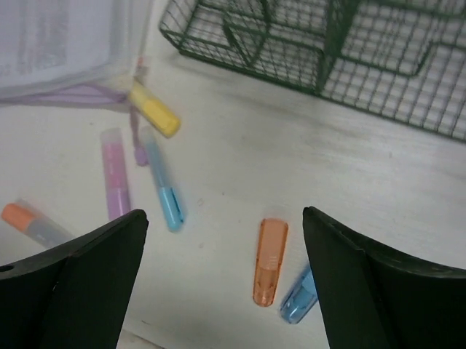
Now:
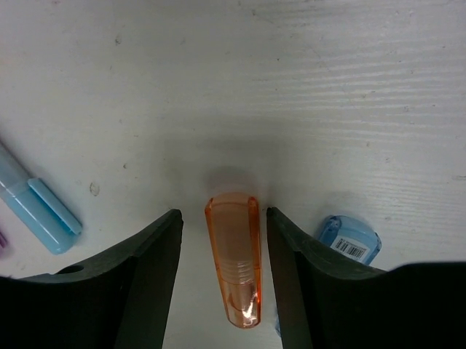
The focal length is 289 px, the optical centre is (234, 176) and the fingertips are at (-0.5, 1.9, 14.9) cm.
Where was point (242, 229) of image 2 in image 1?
[278, 236]
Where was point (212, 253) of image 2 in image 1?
[258, 247]
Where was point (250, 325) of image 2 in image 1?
[264, 303]
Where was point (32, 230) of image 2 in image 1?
[164, 212]
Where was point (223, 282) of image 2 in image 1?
[258, 268]
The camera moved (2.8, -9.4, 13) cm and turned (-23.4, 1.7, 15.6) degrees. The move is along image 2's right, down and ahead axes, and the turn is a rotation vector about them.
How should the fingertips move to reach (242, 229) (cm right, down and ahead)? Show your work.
Match in image 1: (278, 236)
Lens distortion: small
With the camera's turn undone = (278, 236) rotated by (23.4, -1.7, -15.6) degrees = (268, 105)
Shift in y = 105 - 229 = -124 px
Pixels from centre = 105 - 176 = -71 px
Depth = (focal length * move down - pixels from centre * move ahead) / shift = (289 * (-9.4) - (-71) * 13) / (-124) = (-2716.6 - (-923)) / (-124) = -1793.6 / (-124) = 14.5 cm
Right of the camera = (x - centre x) * depth / focal length = (242 - 234) * 14.5 / 289 = 0.4 cm
Down from the camera = (y - centre y) * depth / focal length = (229 - 176) * 14.5 / 289 = 2.7 cm
Offset = (right, down, depth) - fingertips = (0.4, 2.7, 14.5) - (-0.5, 1.9, 14.9) = (0.9, 0.8, -0.4) cm
Would closing now pinch that exact spot? yes
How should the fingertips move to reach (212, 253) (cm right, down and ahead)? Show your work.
Match in image 1: (258, 247)
Lens distortion: small
With the camera's turn undone = (258, 247) rotated by (23.4, -1.7, -15.6) degrees = (251, 121)
Shift in y = 121 - 253 = -132 px
Pixels from centre = 121 - 176 = -55 px
Depth = (focal length * move down - pixels from centre * move ahead) / shift = (289 * (-9.4) - (-55) * 13) / (-132) = (-2716.6 - (-715)) / (-132) = -2001.6 / (-132) = 15.2 cm
Right of the camera = (x - centre x) * depth / focal length = (212 - 234) * 15.2 / 289 = -1.2 cm
Down from the camera = (y - centre y) * depth / focal length = (253 - 176) * 15.2 / 289 = 4.0 cm
Offset = (right, down, depth) - fingertips = (-1.2, 4.0, 15.2) - (-0.5, 1.9, 14.9) = (-0.7, 2.1, 0.3) cm
Would closing now pinch that exact spot? maybe
